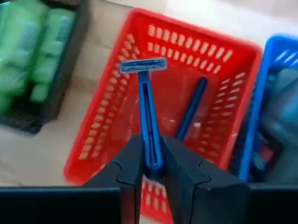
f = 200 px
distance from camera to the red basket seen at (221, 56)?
7.3 inches
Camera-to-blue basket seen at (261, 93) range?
6.4 inches
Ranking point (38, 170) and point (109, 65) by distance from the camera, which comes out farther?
point (38, 170)
